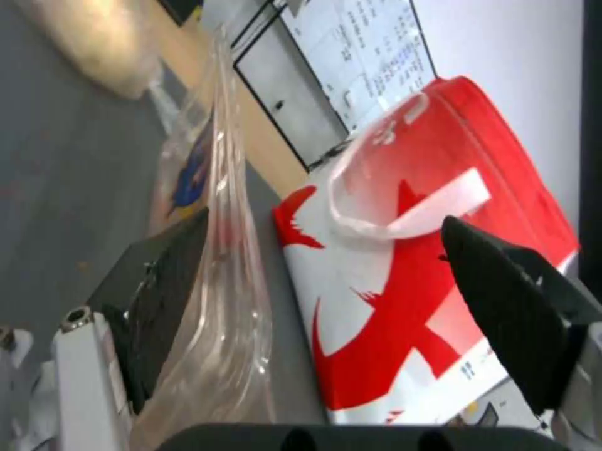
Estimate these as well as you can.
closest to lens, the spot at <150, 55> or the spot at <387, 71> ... the spot at <150, 55>
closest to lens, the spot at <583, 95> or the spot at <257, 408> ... the spot at <257, 408>
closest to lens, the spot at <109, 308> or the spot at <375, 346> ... the spot at <109, 308>
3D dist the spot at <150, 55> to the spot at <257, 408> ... 0.250 m
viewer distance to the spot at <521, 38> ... 2.769 m
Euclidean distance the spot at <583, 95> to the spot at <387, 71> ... 1.937 m
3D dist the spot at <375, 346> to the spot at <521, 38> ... 3.438 m
